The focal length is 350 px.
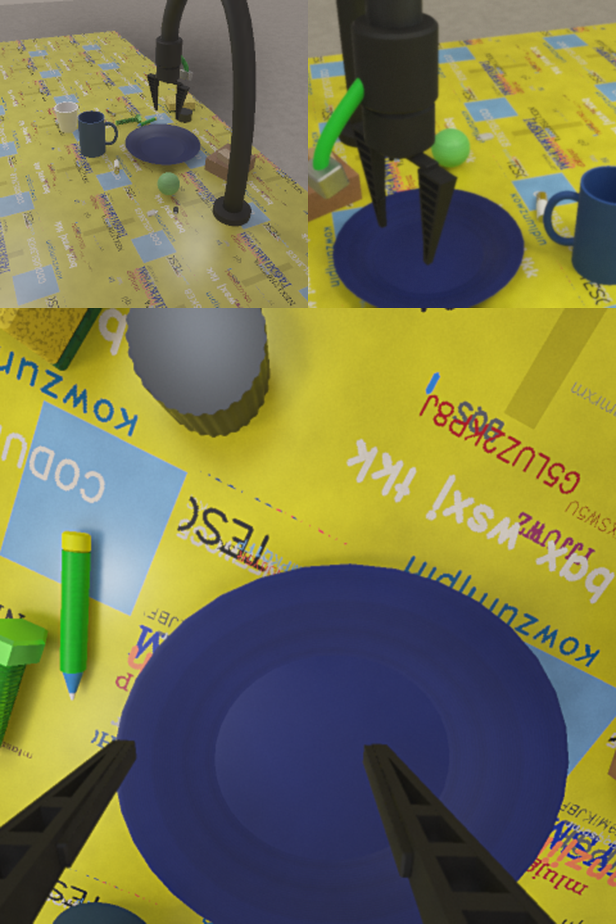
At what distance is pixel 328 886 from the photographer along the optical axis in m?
0.208

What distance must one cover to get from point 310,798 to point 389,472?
175 millimetres

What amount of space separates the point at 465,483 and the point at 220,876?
0.242 metres

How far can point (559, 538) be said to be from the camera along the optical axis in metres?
0.179

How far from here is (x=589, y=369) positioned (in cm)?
16.3

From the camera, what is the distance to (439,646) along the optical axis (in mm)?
174

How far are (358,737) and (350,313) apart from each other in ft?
0.644

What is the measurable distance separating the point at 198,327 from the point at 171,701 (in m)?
0.154

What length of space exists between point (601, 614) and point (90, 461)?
10.11 inches

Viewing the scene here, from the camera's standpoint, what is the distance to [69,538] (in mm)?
151

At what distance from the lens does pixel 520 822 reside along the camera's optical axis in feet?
0.635

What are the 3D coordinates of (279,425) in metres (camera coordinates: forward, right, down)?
(0.158, -0.013, -0.085)

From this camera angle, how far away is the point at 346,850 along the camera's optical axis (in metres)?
0.209

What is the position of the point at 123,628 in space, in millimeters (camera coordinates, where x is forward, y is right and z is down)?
(174, -96, 6)

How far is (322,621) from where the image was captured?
0.169 meters

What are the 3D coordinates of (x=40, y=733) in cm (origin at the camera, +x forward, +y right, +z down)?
(18.4, -15.1, 6.6)

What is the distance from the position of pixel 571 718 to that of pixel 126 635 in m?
0.237

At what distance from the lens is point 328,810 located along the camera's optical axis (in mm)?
202
